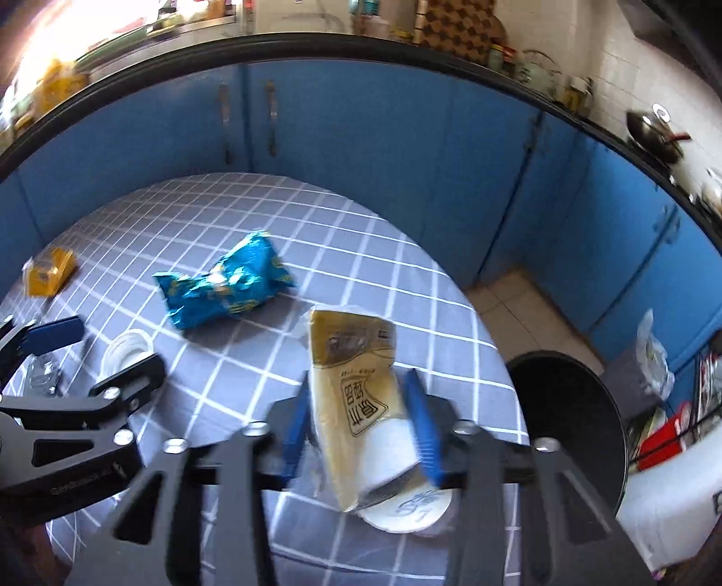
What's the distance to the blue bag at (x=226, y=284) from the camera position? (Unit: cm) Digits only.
13.4
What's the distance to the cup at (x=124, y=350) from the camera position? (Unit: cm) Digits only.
12.5
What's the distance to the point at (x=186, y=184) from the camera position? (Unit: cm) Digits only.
26.3
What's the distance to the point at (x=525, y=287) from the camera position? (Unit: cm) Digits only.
111.9
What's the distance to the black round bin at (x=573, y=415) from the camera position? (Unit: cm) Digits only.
24.8
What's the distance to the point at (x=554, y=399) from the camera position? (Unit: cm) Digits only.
26.6
